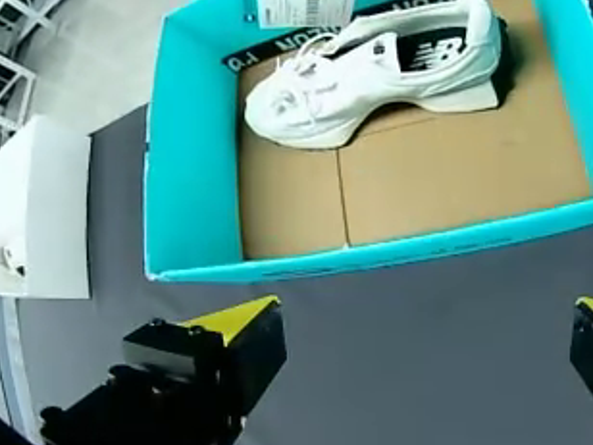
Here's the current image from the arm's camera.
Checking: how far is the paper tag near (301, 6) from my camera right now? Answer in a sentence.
The distance between the lens and the paper tag near (301, 6) is 400 millimetres.

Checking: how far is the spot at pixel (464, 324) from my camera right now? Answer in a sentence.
The distance between the lens and the spot at pixel (464, 324) is 358 millimetres.

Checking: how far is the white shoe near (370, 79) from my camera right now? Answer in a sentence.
The distance between the lens and the white shoe near (370, 79) is 334 millimetres.

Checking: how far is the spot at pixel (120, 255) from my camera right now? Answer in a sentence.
The distance between the lens and the spot at pixel (120, 255) is 635 millimetres.

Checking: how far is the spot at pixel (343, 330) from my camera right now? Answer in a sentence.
The distance between the lens and the spot at pixel (343, 330) is 421 millimetres.

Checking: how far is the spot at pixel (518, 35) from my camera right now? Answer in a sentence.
The distance between the lens and the spot at pixel (518, 35) is 348 millimetres.

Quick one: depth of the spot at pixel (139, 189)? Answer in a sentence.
The range from the camera to the spot at pixel (139, 189) is 625 millimetres.

